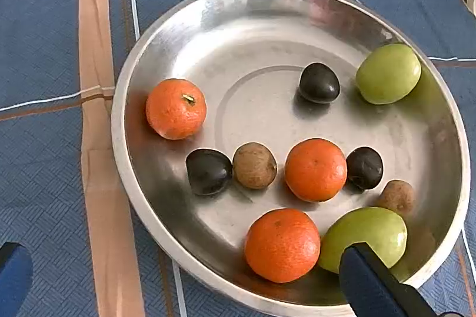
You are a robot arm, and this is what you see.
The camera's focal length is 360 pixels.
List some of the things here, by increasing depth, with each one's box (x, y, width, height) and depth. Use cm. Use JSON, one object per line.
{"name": "green fruit", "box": [318, 207, 89, 66], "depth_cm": 16.3}
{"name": "black round fruit", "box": [186, 149, 46, 47], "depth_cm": 19.7}
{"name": "black round fruit", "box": [347, 146, 36, 45], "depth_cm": 19.9}
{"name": "green fruit", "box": [355, 44, 66, 61], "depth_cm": 21.3}
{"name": "black round fruit", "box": [298, 62, 43, 42], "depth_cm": 22.5}

